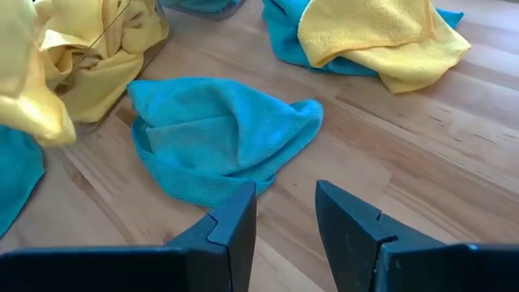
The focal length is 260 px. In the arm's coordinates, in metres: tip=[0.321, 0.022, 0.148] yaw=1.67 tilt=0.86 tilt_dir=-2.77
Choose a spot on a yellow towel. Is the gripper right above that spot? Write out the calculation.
Yellow towel: at (392, 35)
Spot straight below the gripper: (325, 238)
Offset right in the picture ~ 0.095 m
Offset up in the picture ~ 0.204 m
Picture right, in the arm's axes = (cos(yaw), sin(yaw)) = (cos(1.67), sin(1.67)) = (-0.099, 0.995)
Picture up, in the arm's axes = (-sin(yaw), cos(yaw)) = (-0.995, -0.099)
Move = offset right * picture right + offset up * picture up = 0.095 * (-0.099, 0.995) + 0.204 * (-0.995, -0.099) = (-0.212, 0.074) m
New position = tip + move = (0.321, 0.022) + (-0.212, 0.074) = (0.109, 0.096) m
Distance to move = sqrt((-0.212)**2 + 0.074**2) = 0.225 m
Lined up (within 0.02 m)? 0.225 >= 0.02, so no
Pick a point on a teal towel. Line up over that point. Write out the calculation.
Teal towel: at (284, 11)
Spot straight below the gripper: (325, 238)
Offset right in the picture ~ -0.022 m
Offset up in the picture ~ 0.267 m
Picture right, in the arm's axes = (cos(yaw), sin(yaw)) = (cos(1.67), sin(1.67)) = (-0.099, 0.995)
Picture up, in the arm's axes = (-sin(yaw), cos(yaw)) = (-0.995, -0.099)
Move = offset right * picture right + offset up * picture up = -0.022 * (-0.099, 0.995) + 0.267 * (-0.995, -0.099) = (-0.263, -0.048) m
New position = tip + move = (0.321, 0.022) + (-0.263, -0.048) = (0.058, -0.026) m
Distance to move = sqrt((-0.263)**2 + (-0.048)**2) = 0.267 m
Already lined up (within 0.02 m)? 0.267 >= 0.02, so no
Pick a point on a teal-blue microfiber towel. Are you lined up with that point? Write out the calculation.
Teal-blue microfiber towel: at (219, 134)
Spot straight below the gripper: (325, 238)
Offset right in the picture ~ -0.108 m
Offset up in the picture ~ 0.115 m
Picture right, in the arm's axes = (cos(yaw), sin(yaw)) = (cos(1.67), sin(1.67)) = (-0.099, 0.995)
Picture up, in the arm's axes = (-sin(yaw), cos(yaw)) = (-0.995, -0.099)
Move = offset right * picture right + offset up * picture up = -0.108 * (-0.099, 0.995) + 0.115 * (-0.995, -0.099) = (-0.104, -0.119) m
New position = tip + move = (0.321, 0.022) + (-0.104, -0.119) = (0.217, -0.097) m
Distance to move = sqrt((-0.104)**2 + (-0.119)**2) = 0.158 m
Lined up (within 0.02 m)? 0.158 >= 0.02, so no
